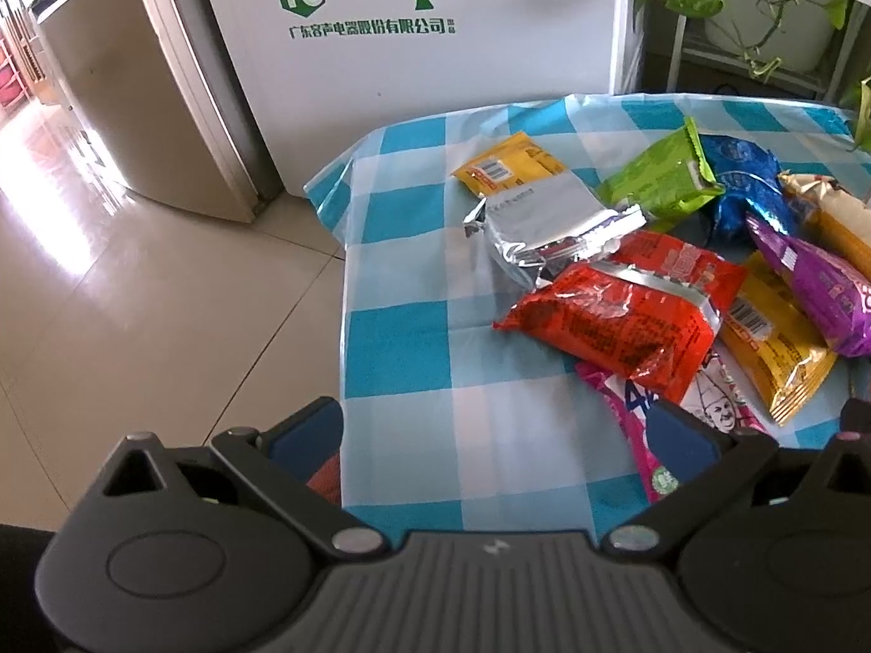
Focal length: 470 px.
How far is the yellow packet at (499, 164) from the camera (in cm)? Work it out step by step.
Physical size ≈ 6.2 cm
Opposite edges: (458, 177), (545, 151)
Size in the image = √((545 − 458)² + (177 − 151)²) = 91 px
Depth = focal length × physical size ÷ size in the image = 470 × 6.2 ÷ 91 = 32.0 cm
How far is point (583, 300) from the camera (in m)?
0.211
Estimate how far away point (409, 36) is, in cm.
42.4
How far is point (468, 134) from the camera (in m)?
0.376
